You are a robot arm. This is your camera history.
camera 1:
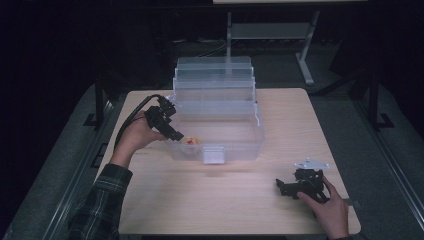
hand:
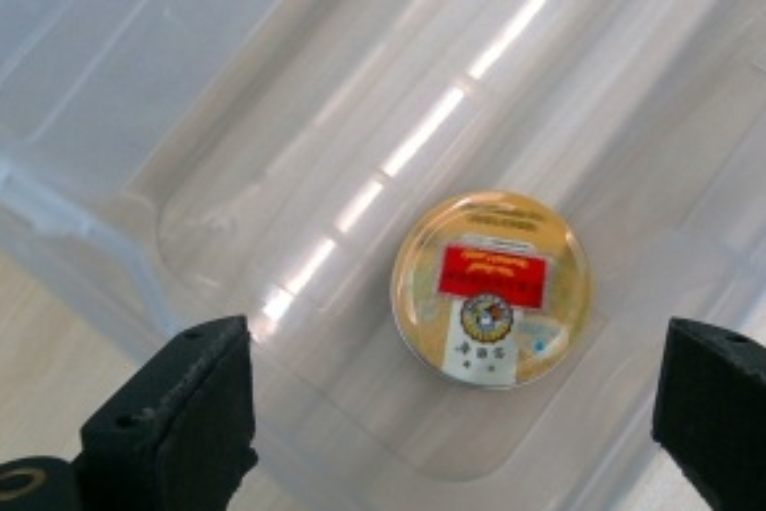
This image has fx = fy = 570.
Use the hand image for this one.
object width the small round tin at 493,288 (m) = 0.070
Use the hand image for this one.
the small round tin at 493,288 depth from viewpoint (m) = 0.201
